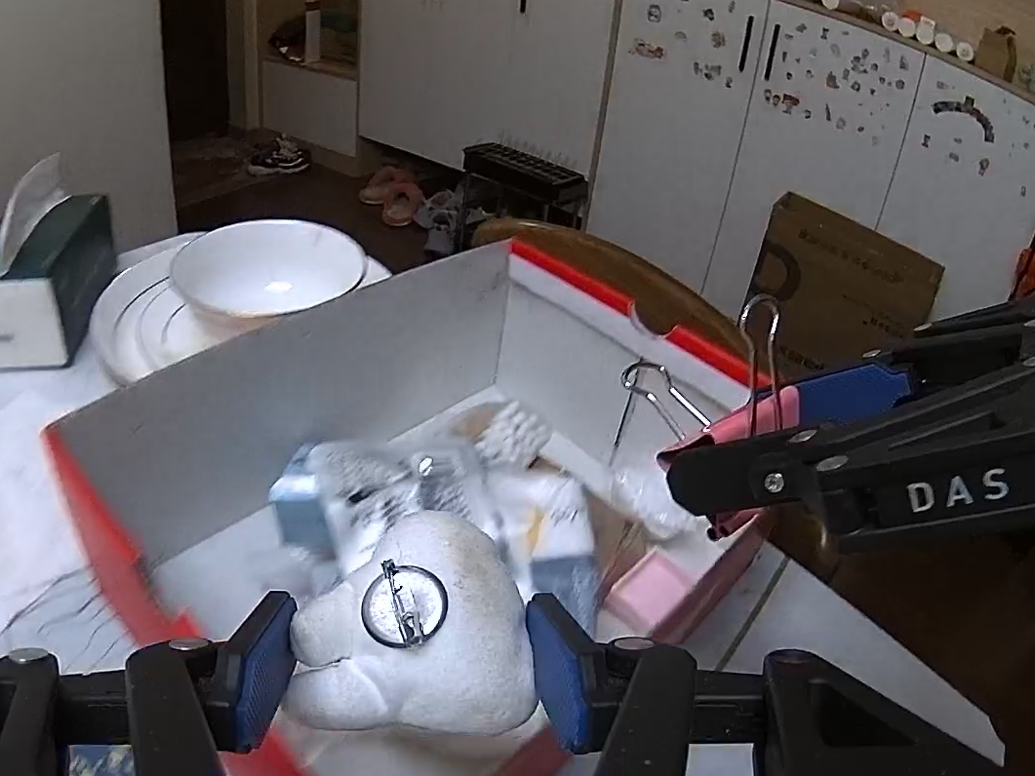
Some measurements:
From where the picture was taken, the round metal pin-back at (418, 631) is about 14 cm away.
